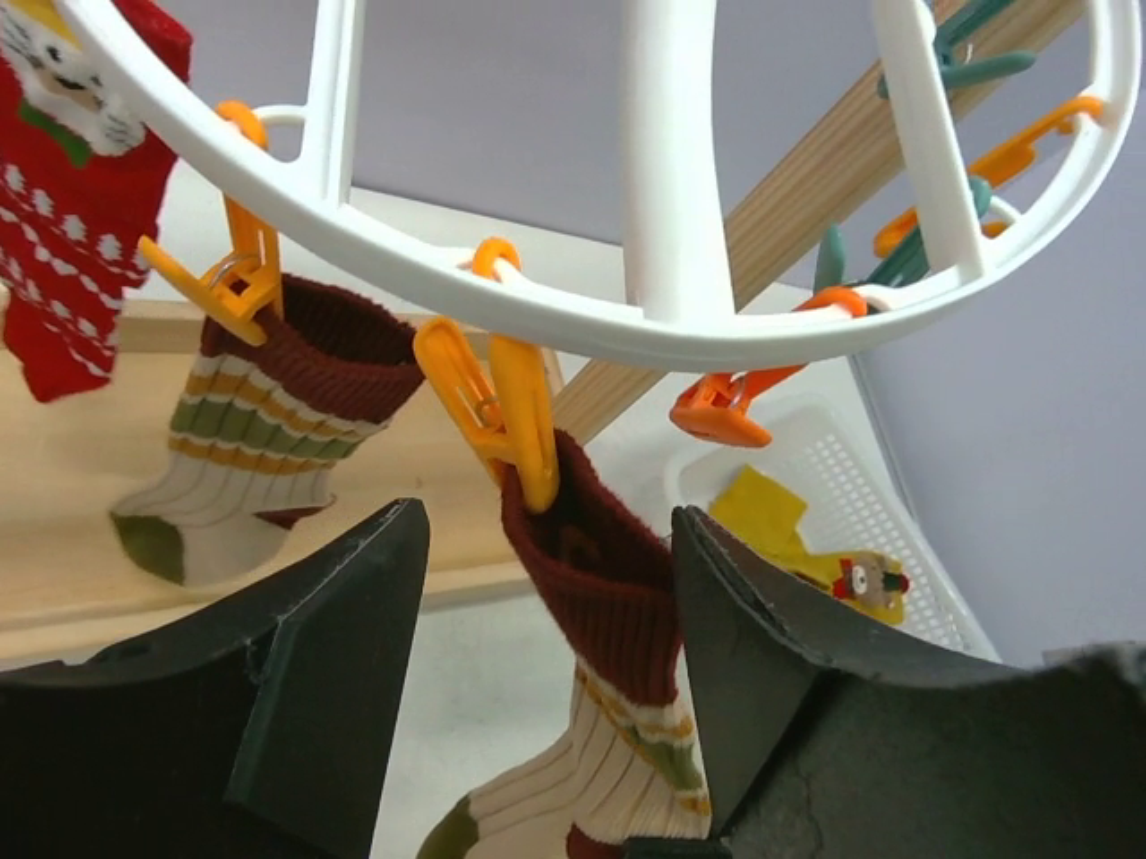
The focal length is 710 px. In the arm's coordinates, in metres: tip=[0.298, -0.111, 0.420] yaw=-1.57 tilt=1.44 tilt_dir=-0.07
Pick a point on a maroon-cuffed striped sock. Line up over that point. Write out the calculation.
Maroon-cuffed striped sock: pixel (618, 779)
Going straight down, the gripper lands at: (272, 724)
Gap right in the picture: about 0.083 m
Gap up in the picture: about -0.043 m
Picture right, in the arm's axes = (cos(yaw), sin(yaw)) = (cos(-1.57), sin(-1.57)) = (0.001, -1.000)
Picture up, in the arm's axes = (-sin(yaw), cos(yaw)) = (1.000, 0.001)
Move = gap right * picture right + gap up * picture up = 0.083 * (0.001, -1.000) + (-0.043) * (1.000, 0.001) = (-0.043, -0.083) m
New position = tip + move = (0.298, -0.111) + (-0.043, -0.083) = (0.255, -0.194) m
Distance to move = sqrt((-0.043)^2 + (-0.083)^2) = 0.093 m
Lined up before the move (within 0.02 m)? 0.093 >= 0.02, so no
